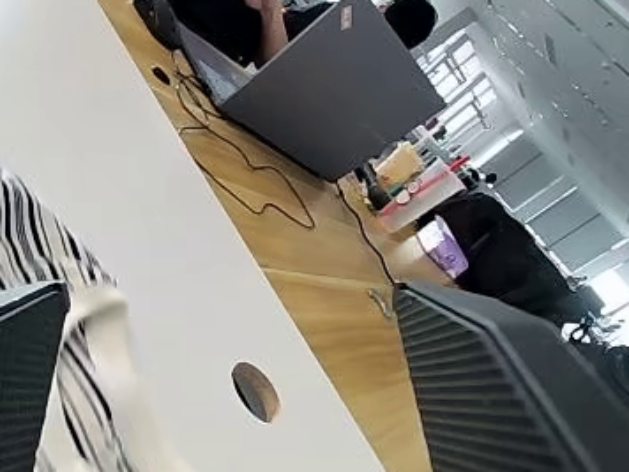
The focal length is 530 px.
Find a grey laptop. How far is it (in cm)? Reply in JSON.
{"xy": [345, 89], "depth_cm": 78.1}
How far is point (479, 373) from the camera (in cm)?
7.1
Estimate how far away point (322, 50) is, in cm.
70.6
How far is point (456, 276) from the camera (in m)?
1.307
